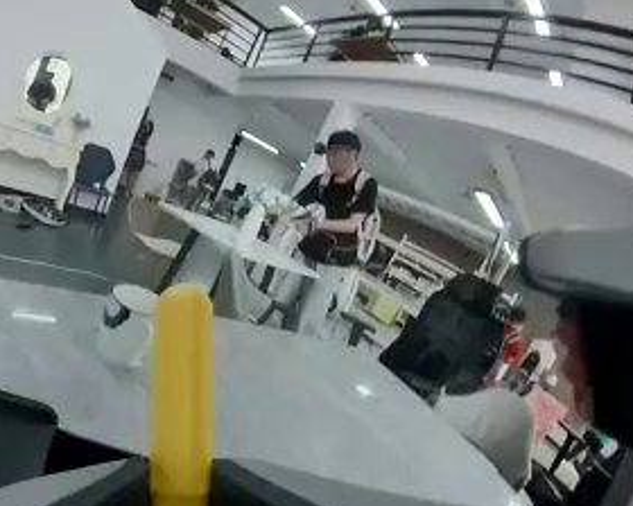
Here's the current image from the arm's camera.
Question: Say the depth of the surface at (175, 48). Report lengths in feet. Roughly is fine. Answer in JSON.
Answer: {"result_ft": 15}

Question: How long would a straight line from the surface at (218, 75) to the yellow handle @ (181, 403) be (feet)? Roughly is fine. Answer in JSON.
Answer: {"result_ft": 20}

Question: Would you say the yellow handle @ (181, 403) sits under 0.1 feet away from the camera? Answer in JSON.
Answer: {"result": false}

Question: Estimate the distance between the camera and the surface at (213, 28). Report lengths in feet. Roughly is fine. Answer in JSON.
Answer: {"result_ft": 16}

